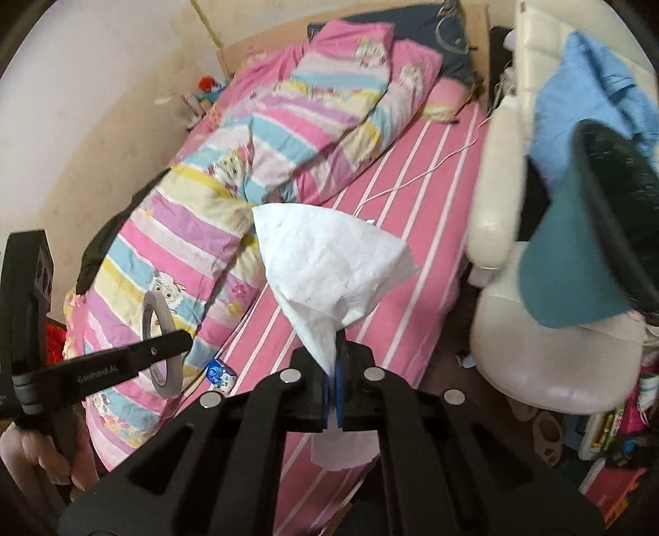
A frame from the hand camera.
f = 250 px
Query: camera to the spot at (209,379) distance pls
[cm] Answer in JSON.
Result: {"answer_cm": 48.9}
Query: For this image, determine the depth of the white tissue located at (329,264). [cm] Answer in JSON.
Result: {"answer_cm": 10.2}
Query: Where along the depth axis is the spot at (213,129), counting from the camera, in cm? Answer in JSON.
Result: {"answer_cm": 87.6}
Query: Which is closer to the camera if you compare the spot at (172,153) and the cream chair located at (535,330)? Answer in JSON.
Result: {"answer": "cream chair located at (535,330)"}
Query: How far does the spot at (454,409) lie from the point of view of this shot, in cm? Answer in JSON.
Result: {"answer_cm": 6.1}
